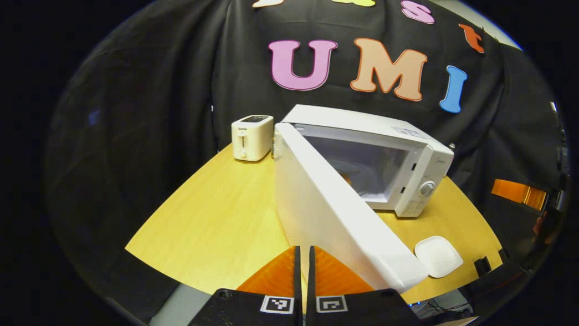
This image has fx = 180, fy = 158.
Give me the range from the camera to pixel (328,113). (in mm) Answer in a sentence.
From the viewpoint of this photo, pixel (328,113) is 447 mm away.

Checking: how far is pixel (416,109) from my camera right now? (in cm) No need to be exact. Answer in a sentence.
The z-distance from the camera to pixel (416,109) is 65 cm.

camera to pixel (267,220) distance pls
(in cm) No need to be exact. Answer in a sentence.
From where the picture was taken, pixel (267,220) is about 41 cm away.

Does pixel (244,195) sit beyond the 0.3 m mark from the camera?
Yes

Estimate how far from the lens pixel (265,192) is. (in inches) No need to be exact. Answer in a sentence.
From where the picture was taken, pixel (265,192) is about 20 in away.

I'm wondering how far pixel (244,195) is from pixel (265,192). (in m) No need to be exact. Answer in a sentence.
In the real scene, pixel (265,192) and pixel (244,195) are separated by 0.06 m, point to point.

